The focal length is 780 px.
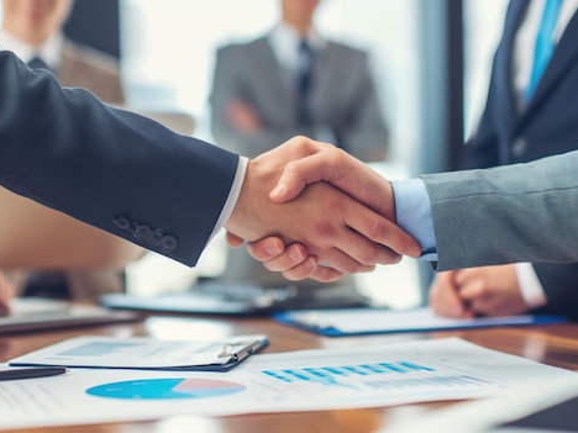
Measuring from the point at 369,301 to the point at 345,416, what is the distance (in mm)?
1068

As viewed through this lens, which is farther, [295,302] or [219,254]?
[219,254]

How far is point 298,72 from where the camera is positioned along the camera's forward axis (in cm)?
316

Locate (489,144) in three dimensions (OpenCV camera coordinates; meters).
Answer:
(0.46, -0.16, 1.80)

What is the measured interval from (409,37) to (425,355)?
14.1 feet

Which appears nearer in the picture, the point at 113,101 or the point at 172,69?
the point at 113,101

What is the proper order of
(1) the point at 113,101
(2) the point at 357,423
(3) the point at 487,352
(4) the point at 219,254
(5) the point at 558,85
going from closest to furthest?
(2) the point at 357,423 → (3) the point at 487,352 → (5) the point at 558,85 → (1) the point at 113,101 → (4) the point at 219,254

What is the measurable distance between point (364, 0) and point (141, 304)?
3662 millimetres

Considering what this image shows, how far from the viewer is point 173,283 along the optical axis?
4.31 m

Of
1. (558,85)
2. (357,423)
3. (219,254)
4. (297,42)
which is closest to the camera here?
(357,423)

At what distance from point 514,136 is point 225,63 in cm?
176

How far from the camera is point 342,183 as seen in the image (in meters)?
1.15

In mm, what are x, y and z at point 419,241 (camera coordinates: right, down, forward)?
(188, 36, 1134)

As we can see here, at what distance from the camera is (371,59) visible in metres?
3.36

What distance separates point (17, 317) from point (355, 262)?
0.61 metres

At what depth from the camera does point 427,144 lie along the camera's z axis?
16.2ft

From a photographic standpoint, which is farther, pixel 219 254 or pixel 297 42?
pixel 219 254

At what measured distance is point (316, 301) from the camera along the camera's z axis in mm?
1629

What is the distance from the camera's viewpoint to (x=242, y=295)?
5.53 ft

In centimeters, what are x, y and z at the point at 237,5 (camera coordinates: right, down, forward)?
(-30, -123, 451)

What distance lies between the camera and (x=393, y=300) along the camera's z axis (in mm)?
4834

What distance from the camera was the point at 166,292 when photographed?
1909 millimetres

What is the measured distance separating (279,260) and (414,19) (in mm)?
4044
